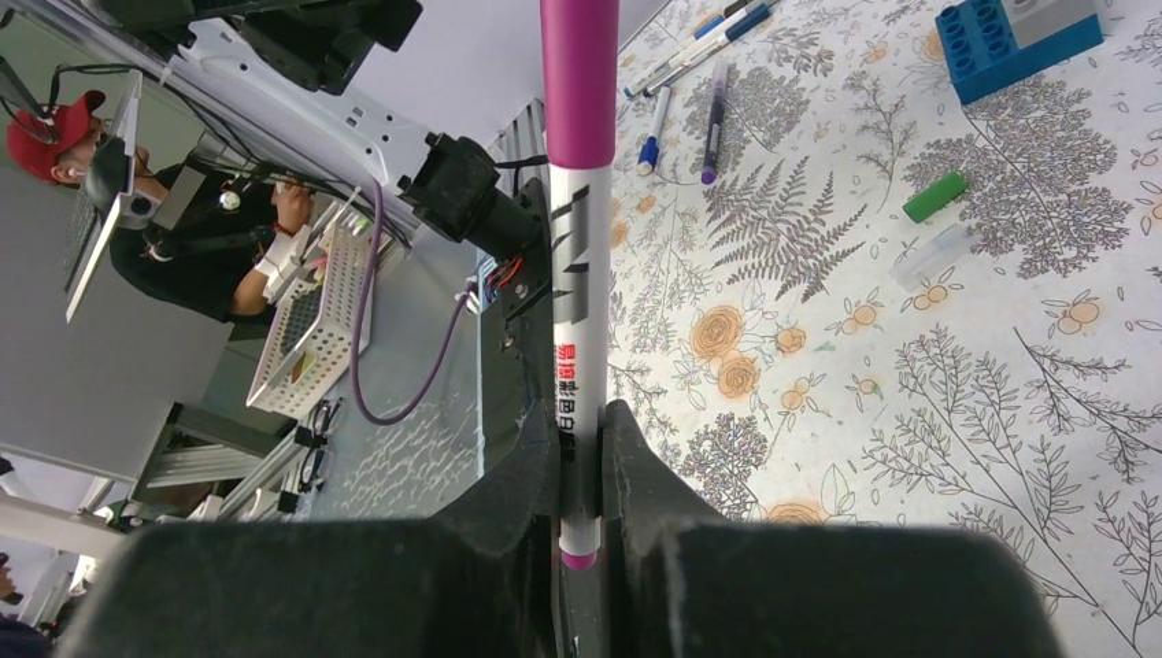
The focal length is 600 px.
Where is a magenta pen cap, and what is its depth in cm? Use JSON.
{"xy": [578, 82], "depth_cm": 8.7}
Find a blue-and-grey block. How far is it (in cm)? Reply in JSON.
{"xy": [1020, 30], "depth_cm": 30.0}
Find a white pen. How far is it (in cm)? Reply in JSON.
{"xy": [576, 315], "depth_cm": 10.8}
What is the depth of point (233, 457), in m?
2.328
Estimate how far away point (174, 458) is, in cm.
225.4
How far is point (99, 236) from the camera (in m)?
0.751
